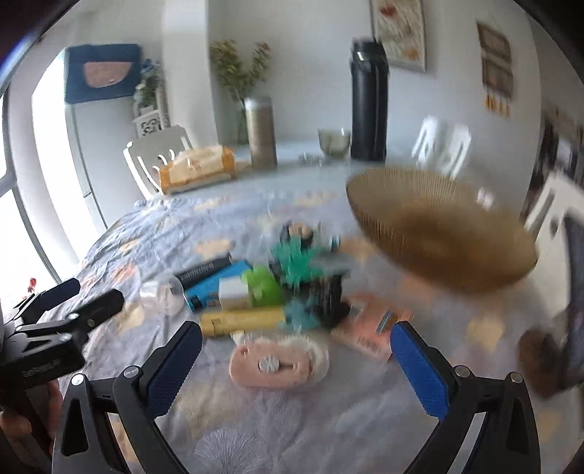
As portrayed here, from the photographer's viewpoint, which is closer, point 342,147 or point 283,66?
point 342,147

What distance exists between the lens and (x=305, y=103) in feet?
2.80

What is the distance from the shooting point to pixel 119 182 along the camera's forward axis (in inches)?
33.28

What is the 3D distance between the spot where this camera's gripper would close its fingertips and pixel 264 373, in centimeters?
4.5

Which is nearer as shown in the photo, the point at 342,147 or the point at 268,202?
the point at 268,202

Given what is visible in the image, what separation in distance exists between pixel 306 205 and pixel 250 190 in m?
0.14

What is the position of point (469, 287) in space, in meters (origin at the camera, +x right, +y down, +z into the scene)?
(0.151, 0.025, 0.151)

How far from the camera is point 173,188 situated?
467 millimetres

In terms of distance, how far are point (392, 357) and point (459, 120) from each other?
4.119ft

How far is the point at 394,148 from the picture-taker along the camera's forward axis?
80.1cm

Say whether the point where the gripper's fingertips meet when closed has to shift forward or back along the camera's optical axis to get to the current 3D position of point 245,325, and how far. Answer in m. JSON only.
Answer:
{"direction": "forward", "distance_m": 0.053}

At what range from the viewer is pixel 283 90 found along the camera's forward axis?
816 mm

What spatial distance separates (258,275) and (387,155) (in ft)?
2.37

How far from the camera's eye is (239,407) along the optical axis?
0.444 feet

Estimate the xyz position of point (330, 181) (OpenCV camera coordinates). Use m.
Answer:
(0.078, -0.168, 0.463)

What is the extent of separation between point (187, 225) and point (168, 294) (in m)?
0.15

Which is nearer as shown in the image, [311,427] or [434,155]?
[311,427]

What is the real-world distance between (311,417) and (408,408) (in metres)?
0.07

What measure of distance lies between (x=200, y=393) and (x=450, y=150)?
0.90 metres

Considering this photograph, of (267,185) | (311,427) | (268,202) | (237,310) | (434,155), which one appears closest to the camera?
(311,427)

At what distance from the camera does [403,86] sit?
72.5 cm

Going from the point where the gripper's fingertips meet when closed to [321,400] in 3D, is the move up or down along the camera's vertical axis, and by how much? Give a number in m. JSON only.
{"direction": "down", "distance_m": 0.065}

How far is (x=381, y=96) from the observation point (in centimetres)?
44.4

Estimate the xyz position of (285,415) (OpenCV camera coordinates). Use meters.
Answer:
(-0.006, 0.110, 0.130)

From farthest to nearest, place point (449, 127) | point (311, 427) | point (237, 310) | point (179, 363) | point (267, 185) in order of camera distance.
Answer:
point (449, 127)
point (267, 185)
point (237, 310)
point (311, 427)
point (179, 363)

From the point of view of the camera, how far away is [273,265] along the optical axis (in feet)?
0.69

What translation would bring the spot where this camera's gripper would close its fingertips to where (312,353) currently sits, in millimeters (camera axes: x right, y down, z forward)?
(12, 34, 29)
